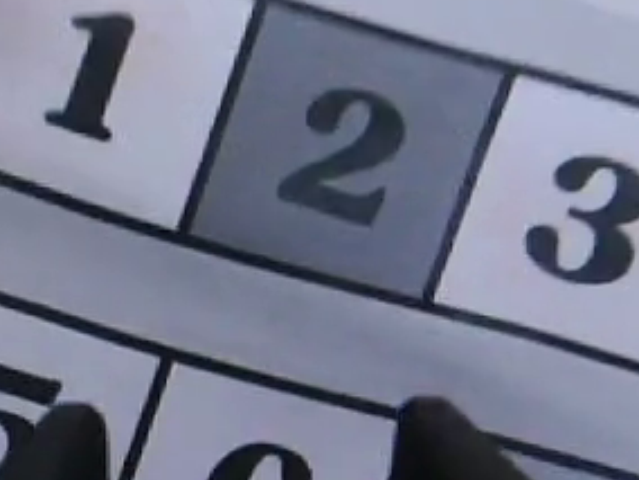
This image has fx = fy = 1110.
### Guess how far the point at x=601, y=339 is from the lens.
About 0.207 m

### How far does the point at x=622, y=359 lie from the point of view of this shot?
About 0.208 m

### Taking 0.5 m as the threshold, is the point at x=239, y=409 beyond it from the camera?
Nope

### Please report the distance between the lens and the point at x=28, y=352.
About 0.192 m

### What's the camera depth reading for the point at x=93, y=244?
About 0.193 m

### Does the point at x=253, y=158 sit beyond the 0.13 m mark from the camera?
Yep

